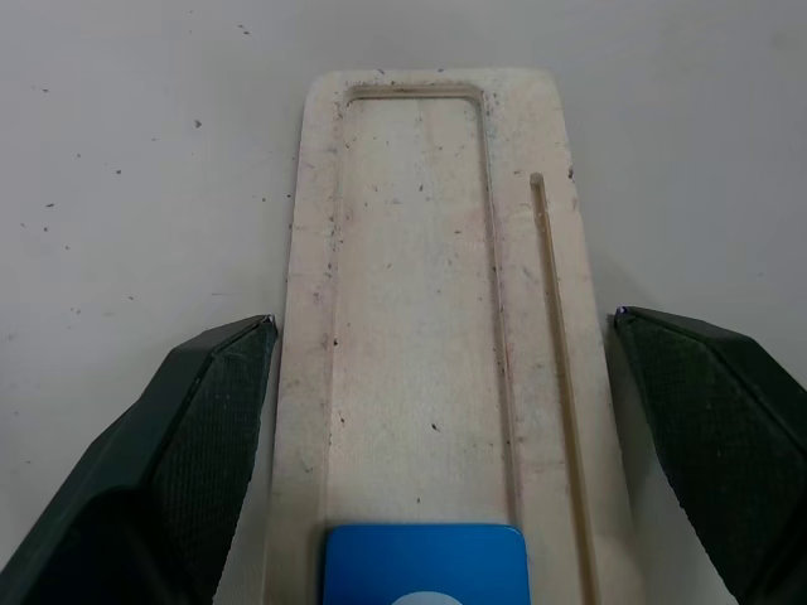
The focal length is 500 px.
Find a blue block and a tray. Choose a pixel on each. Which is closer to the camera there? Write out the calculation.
Blue block: at (423, 565), depth ≈ 7.5 cm
Tray: at (418, 277), depth ≈ 10.1 cm
Comparison: 7.5 < 10.1
Answer: blue block
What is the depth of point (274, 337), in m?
0.10
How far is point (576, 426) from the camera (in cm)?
8.8
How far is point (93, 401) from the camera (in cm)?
9.7
